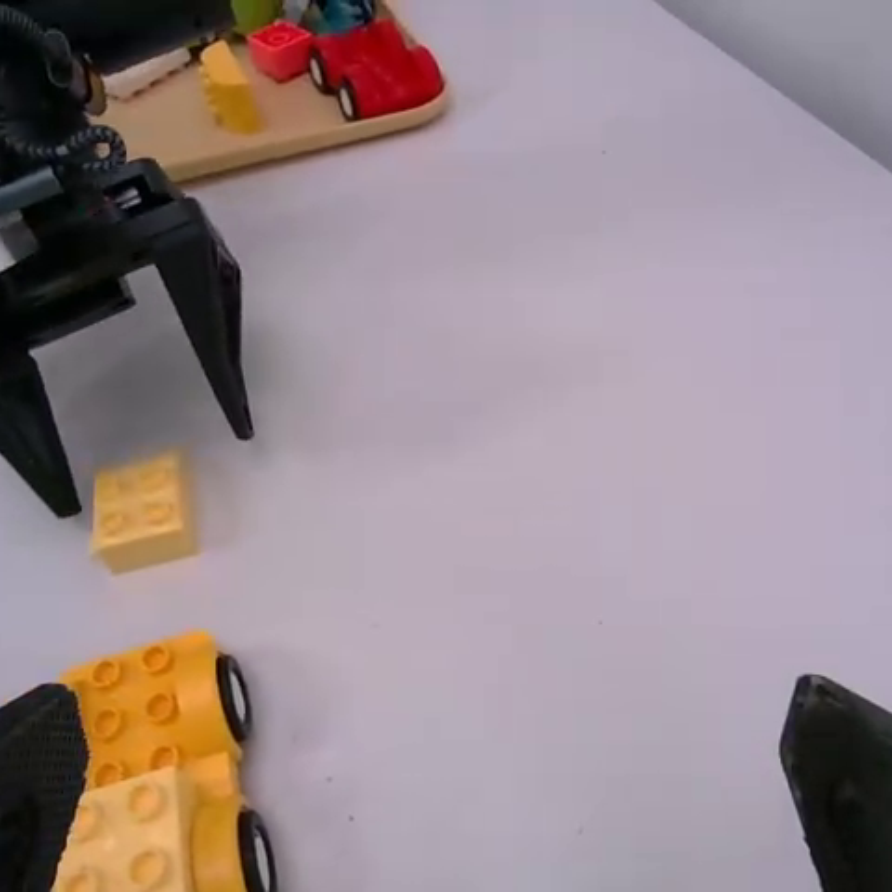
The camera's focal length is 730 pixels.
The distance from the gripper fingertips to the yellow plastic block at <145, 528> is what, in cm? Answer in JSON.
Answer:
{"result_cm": 19.6}
